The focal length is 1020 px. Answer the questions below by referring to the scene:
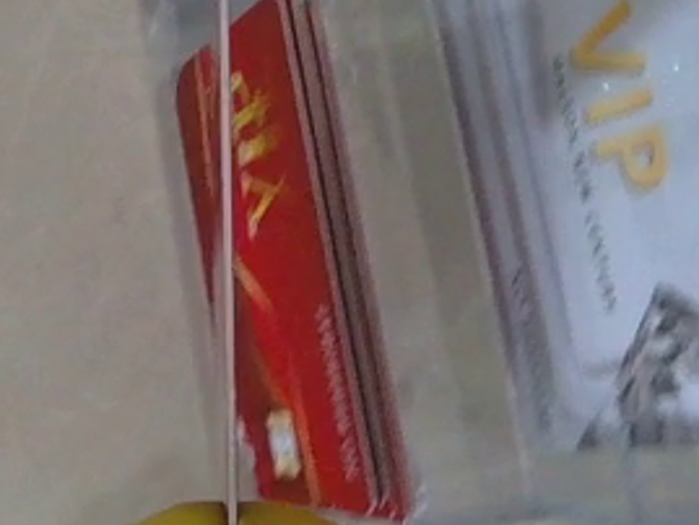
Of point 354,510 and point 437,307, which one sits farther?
point 437,307

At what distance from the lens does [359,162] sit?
21.6cm

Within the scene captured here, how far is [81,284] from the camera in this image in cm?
20.9

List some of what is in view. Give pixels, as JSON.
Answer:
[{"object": "clear tray", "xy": [624, 492]}]

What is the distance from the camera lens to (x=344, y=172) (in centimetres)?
16.4

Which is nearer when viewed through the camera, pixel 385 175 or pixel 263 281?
pixel 263 281

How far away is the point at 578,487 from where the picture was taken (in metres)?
0.16

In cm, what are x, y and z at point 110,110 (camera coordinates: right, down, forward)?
(-5.1, -3.2, 21.2)

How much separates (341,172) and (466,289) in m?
0.06

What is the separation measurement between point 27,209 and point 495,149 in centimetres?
10.0

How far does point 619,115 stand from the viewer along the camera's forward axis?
149 millimetres

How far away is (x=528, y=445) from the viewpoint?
0.17m

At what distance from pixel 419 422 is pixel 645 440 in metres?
0.07

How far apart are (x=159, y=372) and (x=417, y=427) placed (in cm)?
5.4

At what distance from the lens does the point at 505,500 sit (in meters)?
0.22

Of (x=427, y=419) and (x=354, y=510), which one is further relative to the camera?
(x=427, y=419)

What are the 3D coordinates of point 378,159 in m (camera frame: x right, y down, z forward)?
(0.006, -0.022, 0.216)

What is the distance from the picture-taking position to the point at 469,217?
220mm
